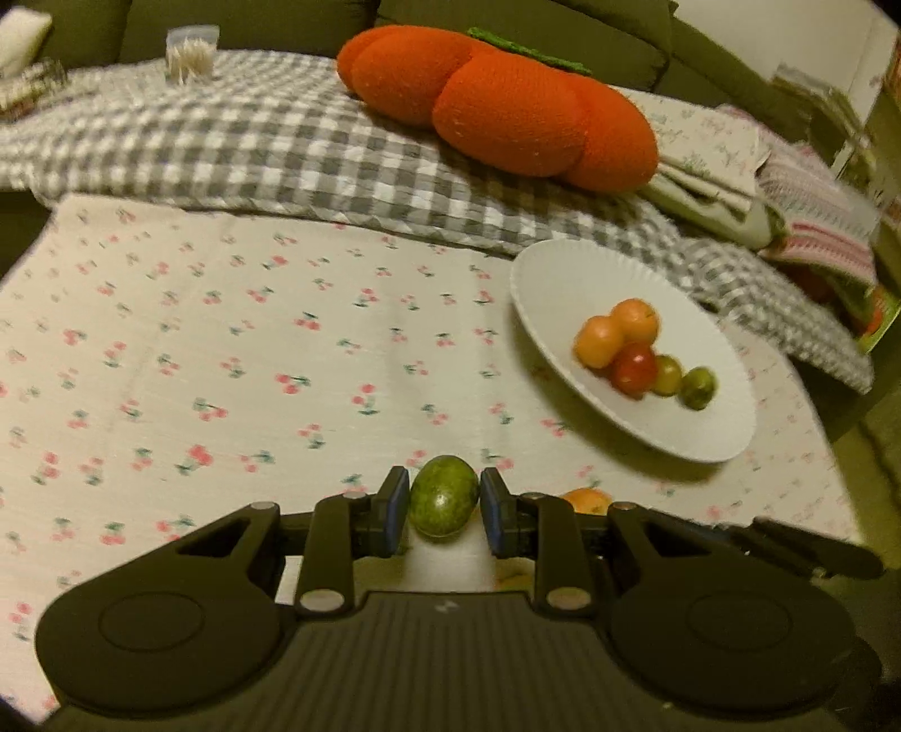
Looking at the picture, what's the actual width of the green fruit at [445, 486]? No need to be exact.
About 25 mm.
Estimate depth: the white ribbed plate. No need to be exact.
About 307 mm.
Which object lies further away from the lens, the grey checked blanket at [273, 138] or the cherry-print cloth?
The grey checked blanket.
